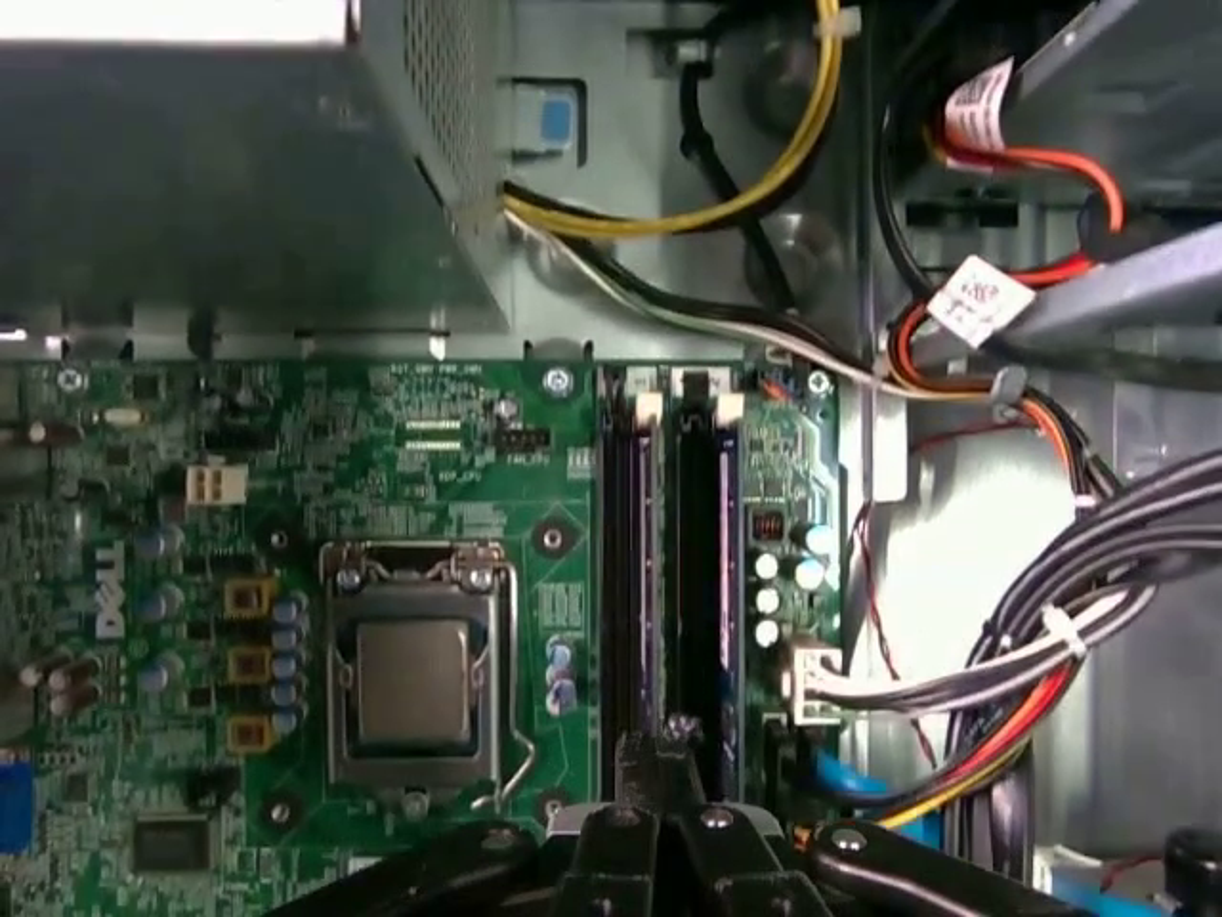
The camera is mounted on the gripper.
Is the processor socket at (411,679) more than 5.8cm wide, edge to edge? no
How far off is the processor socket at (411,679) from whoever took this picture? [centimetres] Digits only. 20.3
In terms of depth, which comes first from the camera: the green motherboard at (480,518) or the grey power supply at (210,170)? grey power supply
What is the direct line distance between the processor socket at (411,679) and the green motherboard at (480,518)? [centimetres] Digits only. 4.7
